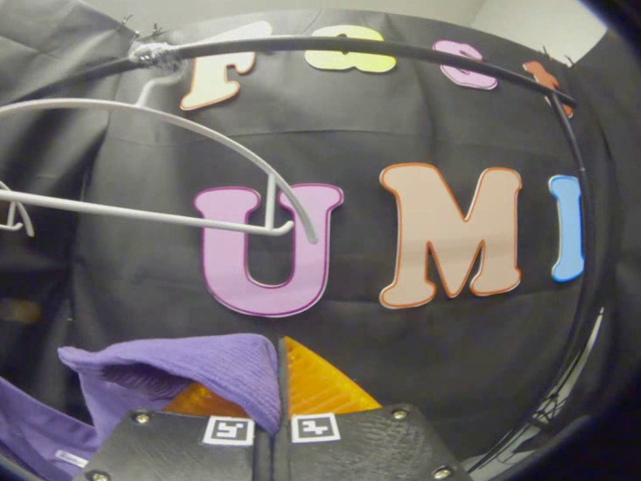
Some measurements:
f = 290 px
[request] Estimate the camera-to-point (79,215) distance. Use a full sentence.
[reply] In camera coordinates, point (79,215) has a depth of 18.9 in.
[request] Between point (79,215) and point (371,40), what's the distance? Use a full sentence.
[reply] A straight line from point (79,215) to point (371,40) would be 27.7 in long.
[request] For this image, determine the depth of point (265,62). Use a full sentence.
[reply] From the viewpoint of this photo, point (265,62) is 22.8 in away.
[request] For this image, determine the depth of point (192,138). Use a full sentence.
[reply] The z-distance from the camera to point (192,138) is 21.8 in.
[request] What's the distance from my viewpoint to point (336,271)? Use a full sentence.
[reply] The z-distance from the camera to point (336,271) is 20.3 in.
